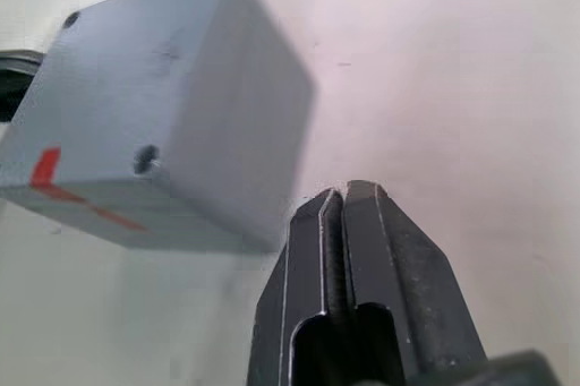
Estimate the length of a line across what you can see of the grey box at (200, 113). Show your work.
Actual size ≈ 9.5 cm
Opposite edges: (48, 53), (298, 153)
Apparent size = √((298 − 48)² + (153 − 53)²) = 269 px
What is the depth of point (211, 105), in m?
0.119
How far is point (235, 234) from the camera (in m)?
0.131
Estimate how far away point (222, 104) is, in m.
0.123
